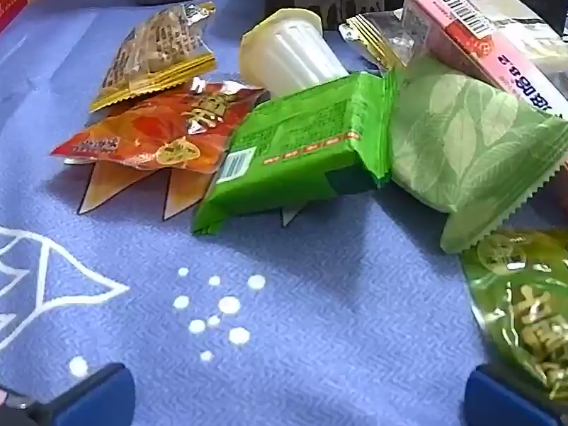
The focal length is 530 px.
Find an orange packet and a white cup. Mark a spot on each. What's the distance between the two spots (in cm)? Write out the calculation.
Orange packet: pixel (159, 134), depth ≈ 20.6 cm
White cup: pixel (286, 52), depth ≈ 22.4 cm
Difference across the image ≈ 6.5 cm
Depth difference = 22.4 − 20.6 = 1.8 cm
Distance = √(difference across the image² + depth difference²) = √(6.5² + 1.8²) = 6.7 cm
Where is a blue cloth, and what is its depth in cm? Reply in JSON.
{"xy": [294, 315], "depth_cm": 16.5}
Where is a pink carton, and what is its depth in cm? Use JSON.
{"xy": [514, 88], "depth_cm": 18.5}
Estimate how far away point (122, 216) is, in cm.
19.7
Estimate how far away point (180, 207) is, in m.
0.200
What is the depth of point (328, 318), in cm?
16.5
